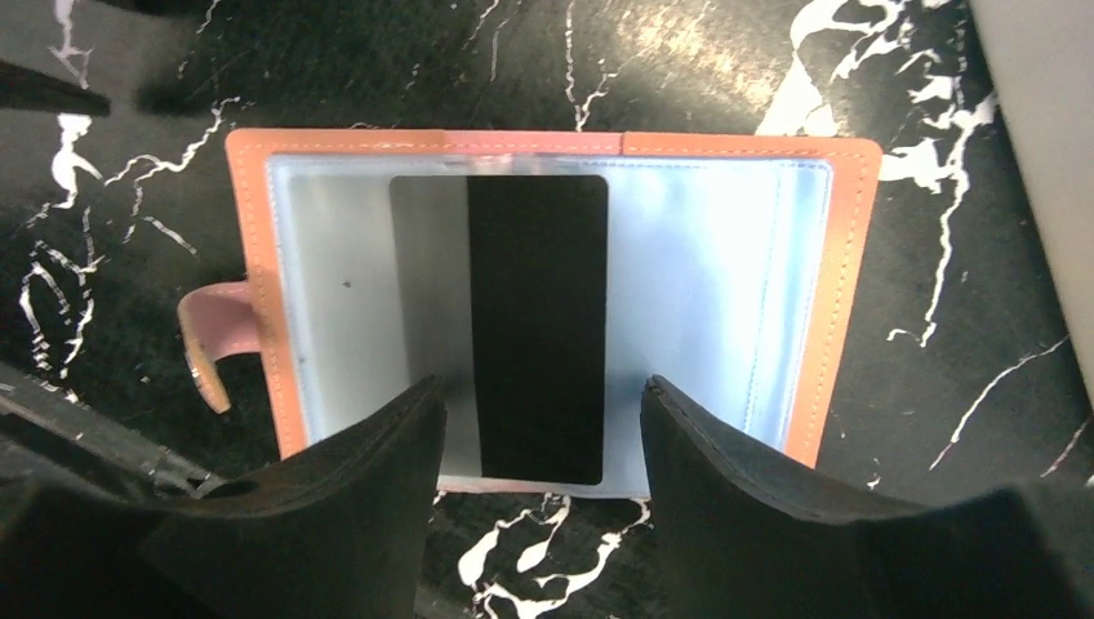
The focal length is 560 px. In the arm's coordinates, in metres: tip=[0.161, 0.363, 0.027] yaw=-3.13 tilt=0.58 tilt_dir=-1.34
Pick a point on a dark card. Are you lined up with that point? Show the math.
Dark card: at (536, 323)
Going straight down, the gripper lands at: (544, 374)
Gap right in the picture ≈ -0.002 m
Gap up in the picture ≈ 0.015 m
Picture right, in the arm's axes = (cos(yaw), sin(yaw)) = (cos(-3.13), sin(-3.13)) = (-1.000, -0.012)
Picture up, in the arm's axes = (-sin(yaw), cos(yaw)) = (0.012, -1.000)
Move = gap right * picture right + gap up * picture up = -0.002 * (-1.000, -0.012) + 0.015 * (0.012, -1.000) = (0.002, -0.015) m
Goal = tip + move = (0.161, 0.363) + (0.002, -0.015) = (0.163, 0.348) m
Length of the move = sqrt(0.002^2 + (-0.015)^2) = 0.015 m
Lined up (within 0.02 m)? 0.015 < 0.02, so yes
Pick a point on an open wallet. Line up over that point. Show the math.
Open wallet: at (845, 258)
Going straight down, the gripper lands at: (544, 374)
Gap right in the picture ≈ 0.076 m
Gap up in the picture ≈ 0.034 m
Picture right, in the arm's axes = (cos(yaw), sin(yaw)) = (cos(-3.13), sin(-3.13)) = (-1.000, -0.012)
Picture up, in the arm's axes = (-sin(yaw), cos(yaw)) = (0.012, -1.000)
Move = gap right * picture right + gap up * picture up = 0.076 * (-1.000, -0.012) + 0.034 * (0.012, -1.000) = (-0.076, -0.035) m
Goal = tip + move = (0.161, 0.363) + (-0.076, -0.035) = (0.085, 0.328) m
Length of the move = sqrt((-0.076)^2 + (-0.035)^2) = 0.084 m
Already lined up (within 0.02 m)? 0.084 >= 0.02, so no
